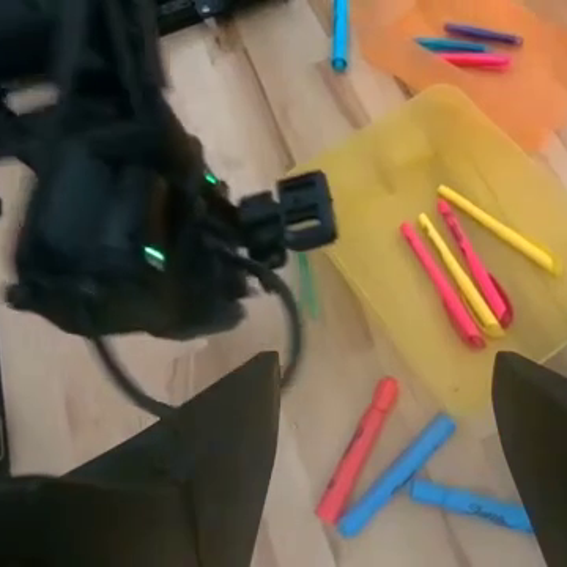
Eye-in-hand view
### Tell which is farther away: the red marker seen at (386, 392) or the light blue marker seen at (337, 62).
A) the red marker
B) the light blue marker
B) the light blue marker

### Ignore everything else; how wide is the yellow bin seen at (435, 144)?
A) 8 inches
B) 16 inches
A) 8 inches

### How far is the light blue marker seen at (337, 62) to the red marker seen at (386, 392)?
A) 15 inches
B) 31 inches
A) 15 inches

